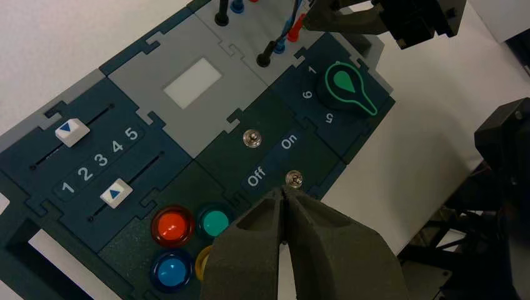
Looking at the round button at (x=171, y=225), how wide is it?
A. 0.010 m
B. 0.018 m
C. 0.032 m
C.

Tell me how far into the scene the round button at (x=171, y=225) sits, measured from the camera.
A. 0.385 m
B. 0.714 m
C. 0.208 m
C.

